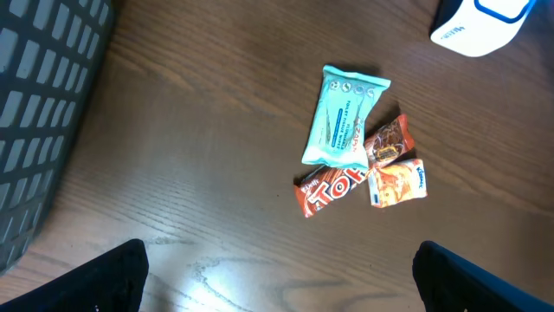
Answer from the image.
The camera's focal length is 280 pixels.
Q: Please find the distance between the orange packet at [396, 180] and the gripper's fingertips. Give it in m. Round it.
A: 0.32 m.
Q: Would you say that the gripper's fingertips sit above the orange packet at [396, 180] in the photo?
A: No.
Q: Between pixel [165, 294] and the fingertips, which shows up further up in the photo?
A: The fingertips.
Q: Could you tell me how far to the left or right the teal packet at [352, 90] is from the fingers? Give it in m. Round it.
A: 0.09 m to the right.
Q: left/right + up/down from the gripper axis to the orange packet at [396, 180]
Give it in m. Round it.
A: 0.16 m to the right and 0.12 m down.
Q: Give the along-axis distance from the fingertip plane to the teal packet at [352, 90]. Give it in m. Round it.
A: 0.28 m.
